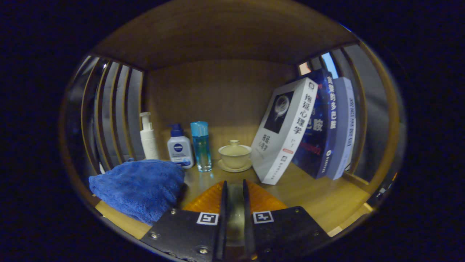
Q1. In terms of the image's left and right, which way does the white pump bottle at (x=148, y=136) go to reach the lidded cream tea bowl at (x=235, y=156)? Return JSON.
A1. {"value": "right"}

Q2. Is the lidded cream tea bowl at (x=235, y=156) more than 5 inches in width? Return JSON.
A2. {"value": false}

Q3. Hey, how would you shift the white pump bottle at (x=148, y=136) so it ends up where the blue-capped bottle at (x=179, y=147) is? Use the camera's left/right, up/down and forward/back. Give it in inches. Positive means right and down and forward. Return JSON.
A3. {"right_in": 3.6, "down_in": 1.2, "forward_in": 0.7}

